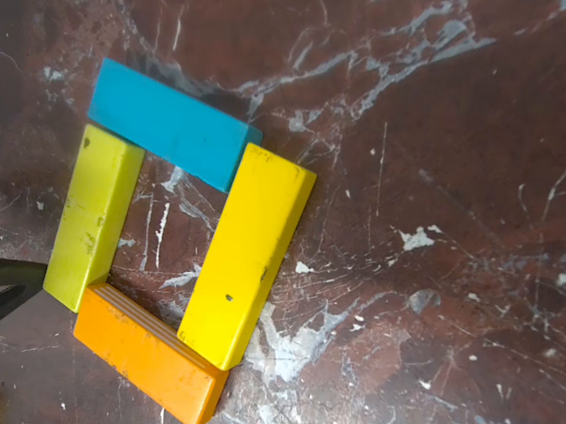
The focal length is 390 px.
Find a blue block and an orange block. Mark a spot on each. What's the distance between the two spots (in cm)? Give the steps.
Blue block: pixel (157, 117), depth ≈ 18.1 cm
Orange block: pixel (118, 330), depth ≈ 19.6 cm
Difference in the image plane ≈ 9.8 cm
Depth difference = 19.6 − 18.1 = 1.5 cm
Distance = √(difference in the image plane² + depth difference²) = √(9.8² + 1.5²) = 9.9 cm
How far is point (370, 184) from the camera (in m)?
0.16
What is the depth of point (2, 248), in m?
0.25
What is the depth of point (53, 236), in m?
0.23
